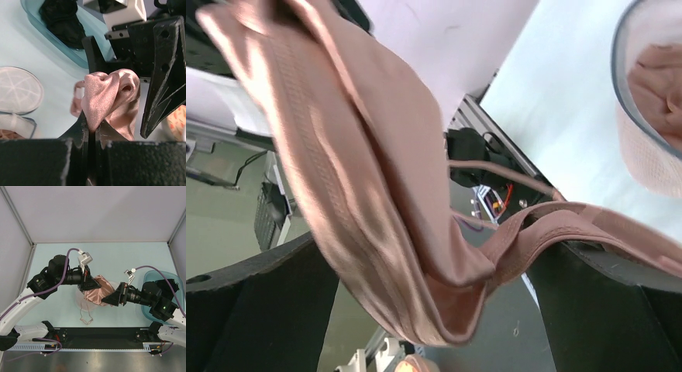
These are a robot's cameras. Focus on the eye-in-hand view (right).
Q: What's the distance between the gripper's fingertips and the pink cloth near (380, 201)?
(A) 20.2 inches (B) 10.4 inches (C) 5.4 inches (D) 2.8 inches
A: (D)
